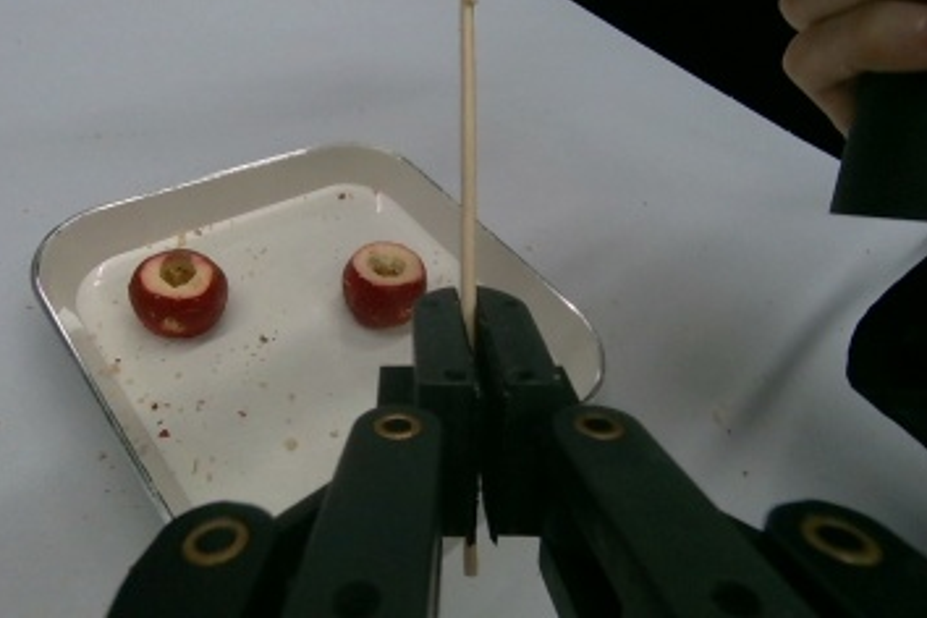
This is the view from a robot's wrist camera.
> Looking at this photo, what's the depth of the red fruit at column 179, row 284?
7.1 in.
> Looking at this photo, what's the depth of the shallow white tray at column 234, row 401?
6.8 in.
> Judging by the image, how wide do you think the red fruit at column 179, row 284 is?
1.1 in.
